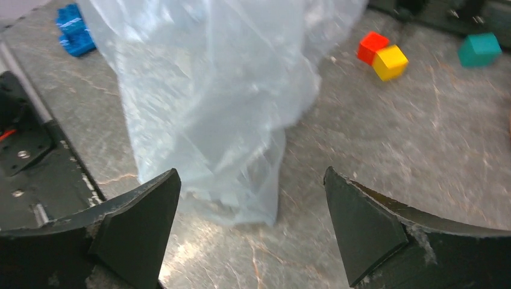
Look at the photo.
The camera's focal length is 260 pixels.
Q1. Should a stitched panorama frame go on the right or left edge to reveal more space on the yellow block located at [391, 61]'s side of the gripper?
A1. right

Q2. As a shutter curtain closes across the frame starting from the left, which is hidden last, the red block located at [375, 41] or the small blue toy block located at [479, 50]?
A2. the small blue toy block

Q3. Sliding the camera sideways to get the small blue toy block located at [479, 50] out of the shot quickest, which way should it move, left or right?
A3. left

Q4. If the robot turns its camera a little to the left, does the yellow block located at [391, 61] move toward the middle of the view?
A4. no

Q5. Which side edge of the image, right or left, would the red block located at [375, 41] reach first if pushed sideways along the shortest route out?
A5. right

